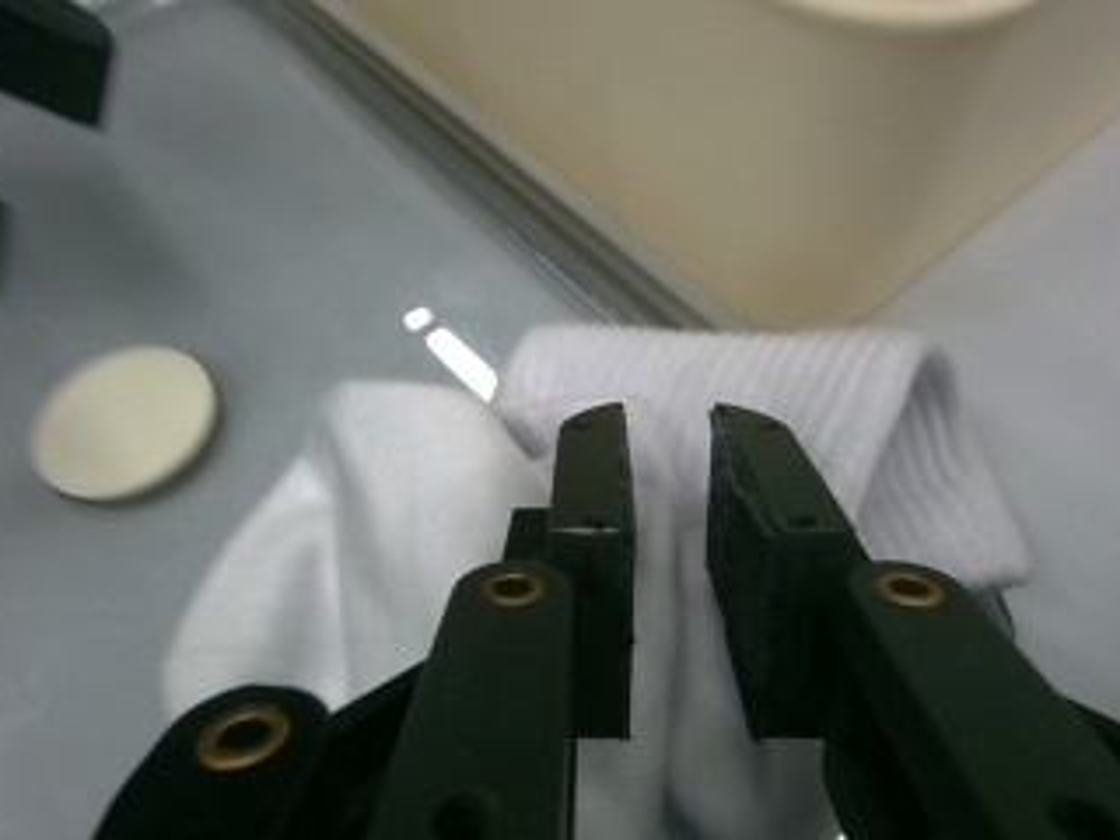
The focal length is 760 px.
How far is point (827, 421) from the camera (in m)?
0.099
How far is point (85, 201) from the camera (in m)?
0.191
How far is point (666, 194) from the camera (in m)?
0.151
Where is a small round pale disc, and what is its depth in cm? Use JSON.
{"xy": [124, 428], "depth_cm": 14.9}
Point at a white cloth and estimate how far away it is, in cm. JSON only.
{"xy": [344, 628], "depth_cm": 9.9}
